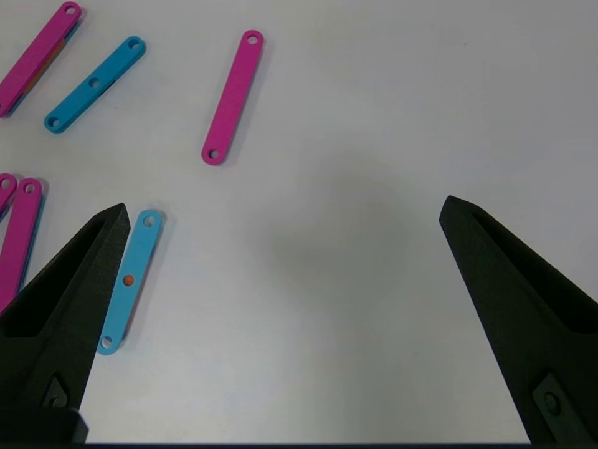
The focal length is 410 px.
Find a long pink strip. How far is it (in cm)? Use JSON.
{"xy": [19, 232], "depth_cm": 33.5}
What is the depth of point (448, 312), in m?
0.322
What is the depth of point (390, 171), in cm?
34.6
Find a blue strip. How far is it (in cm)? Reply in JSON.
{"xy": [130, 50], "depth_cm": 36.7}
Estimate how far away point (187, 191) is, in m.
0.349
